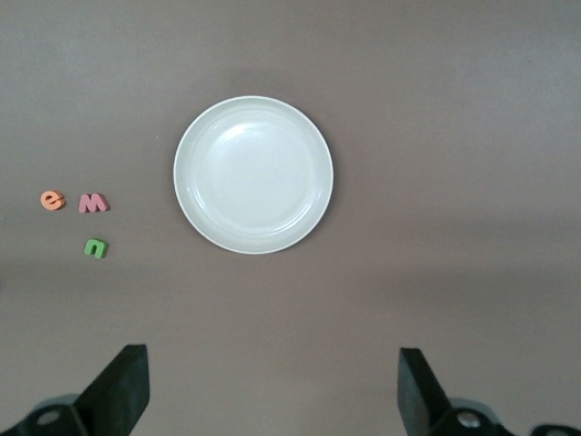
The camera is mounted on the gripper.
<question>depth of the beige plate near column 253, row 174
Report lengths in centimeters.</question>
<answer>The range from the camera to the beige plate near column 253, row 174 is 55.1 centimeters.</answer>
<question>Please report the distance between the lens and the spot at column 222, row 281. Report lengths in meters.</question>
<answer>The estimated depth of the spot at column 222, row 281 from the camera is 0.588 meters.</answer>
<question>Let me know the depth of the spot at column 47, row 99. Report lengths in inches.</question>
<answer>The spot at column 47, row 99 appears at a camera distance of 21.4 inches.</answer>
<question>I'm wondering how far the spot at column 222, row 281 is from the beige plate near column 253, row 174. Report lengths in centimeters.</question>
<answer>The straight-line distance between the beige plate near column 253, row 174 and the spot at column 222, row 281 is 15.4 centimeters.</answer>
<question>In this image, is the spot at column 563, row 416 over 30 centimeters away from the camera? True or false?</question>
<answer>true</answer>
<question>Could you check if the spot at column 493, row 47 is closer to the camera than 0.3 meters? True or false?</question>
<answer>false</answer>
